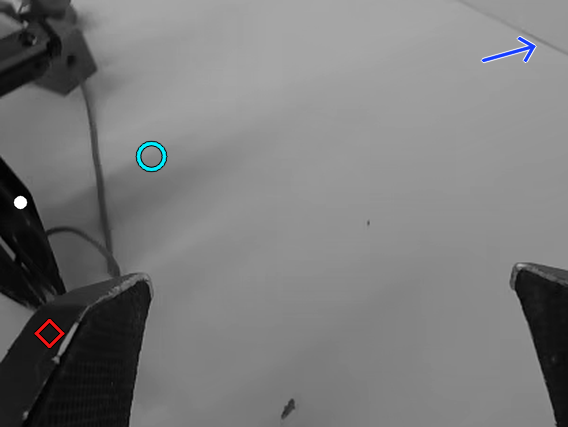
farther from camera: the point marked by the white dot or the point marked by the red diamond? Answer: The point marked by the white dot
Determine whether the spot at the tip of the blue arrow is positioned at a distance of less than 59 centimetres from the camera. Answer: Yes
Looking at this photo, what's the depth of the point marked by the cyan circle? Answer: 26.3 centimetres
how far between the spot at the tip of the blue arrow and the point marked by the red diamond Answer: 31.4 centimetres
